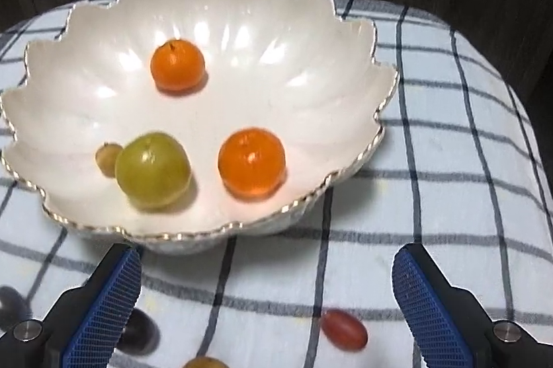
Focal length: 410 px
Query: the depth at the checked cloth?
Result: 263 millimetres.
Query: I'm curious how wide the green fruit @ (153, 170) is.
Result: 47 millimetres.
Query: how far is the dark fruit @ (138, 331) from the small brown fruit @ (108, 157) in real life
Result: 126 millimetres.
